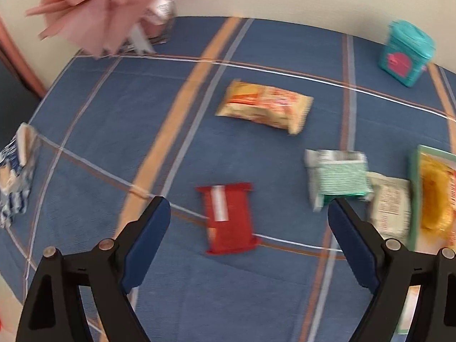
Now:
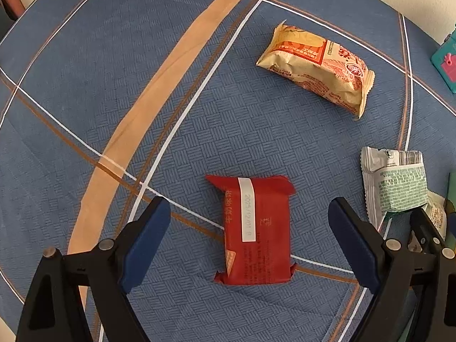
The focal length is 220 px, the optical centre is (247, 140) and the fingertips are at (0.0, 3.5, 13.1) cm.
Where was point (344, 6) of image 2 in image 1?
[289, 48]
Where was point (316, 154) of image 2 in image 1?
[270, 164]
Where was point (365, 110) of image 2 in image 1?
[305, 126]
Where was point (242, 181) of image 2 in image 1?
[216, 187]
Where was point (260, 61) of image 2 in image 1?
[221, 112]
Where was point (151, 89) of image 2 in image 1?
[158, 141]
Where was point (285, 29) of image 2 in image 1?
[237, 85]
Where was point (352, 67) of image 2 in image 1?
[281, 100]
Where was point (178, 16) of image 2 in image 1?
[169, 89]
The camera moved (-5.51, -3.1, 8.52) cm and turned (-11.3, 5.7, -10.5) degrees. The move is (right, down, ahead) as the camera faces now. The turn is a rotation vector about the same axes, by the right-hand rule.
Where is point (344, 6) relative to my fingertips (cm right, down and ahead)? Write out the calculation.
Match in image 1: (289, 48)
Lens distortion: too large to triangulate
Depth ≈ 22.9 cm
Right of the camera ≈ 12.7 cm
Down from the camera ≈ -17.5 cm
Offset = (right, down, depth) - fingertips = (12.7, -17.5, 22.9) - (0.0, 3.5, 13.1) = (12.7, -21.0, 9.8) cm
Between the fingers? no
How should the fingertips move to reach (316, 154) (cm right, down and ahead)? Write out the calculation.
Match in image 1: (270, 164)
Lens distortion: small
With the camera's turn undone = (270, 164) rotated by (11.3, -5.7, 10.5) degrees = (247, 122)
Disparity in x = 247 - 316 = -69 px
Pixels from centre = 247 - 247 = 0 px
Depth = (focal length × move right - pixels from centre × move ahead) / disparity = (220 × (-5.51) - 0 × 8.52) / (-69) = (-1212.2 - 0) / (-69) = -1212.2 / (-69) = 17.6 cm
Right of the camera ≈ 5.7 cm
Down from the camera ≈ 1.2 cm
Offset = (right, down, depth) - fingertips = (5.7, 1.2, 17.6) - (0.0, 3.5, 13.1) = (5.7, -2.3, 4.5) cm
Between the fingers? no
